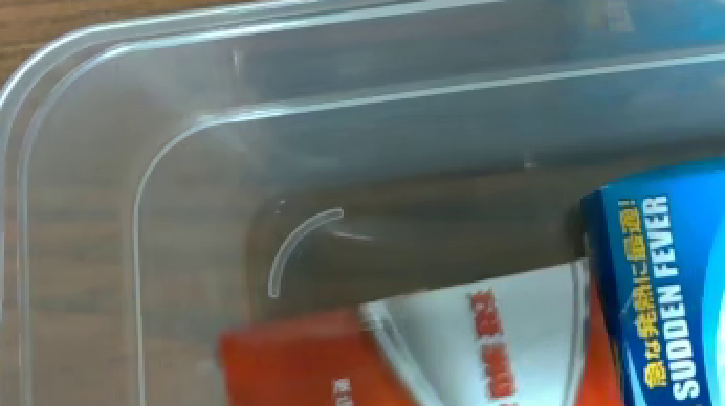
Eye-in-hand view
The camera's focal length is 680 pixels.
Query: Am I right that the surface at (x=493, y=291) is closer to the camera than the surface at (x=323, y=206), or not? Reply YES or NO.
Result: YES
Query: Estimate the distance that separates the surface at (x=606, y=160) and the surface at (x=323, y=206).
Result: 3.2 inches
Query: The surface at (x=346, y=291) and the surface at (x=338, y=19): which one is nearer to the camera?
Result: The surface at (x=338, y=19)
